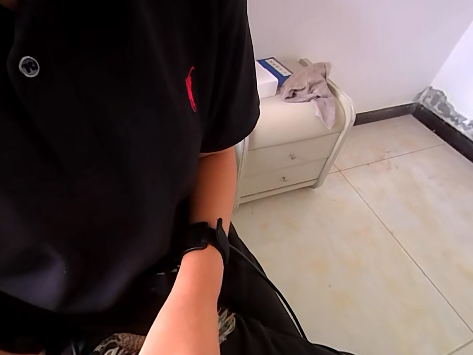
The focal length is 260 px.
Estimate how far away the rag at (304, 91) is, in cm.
91.9
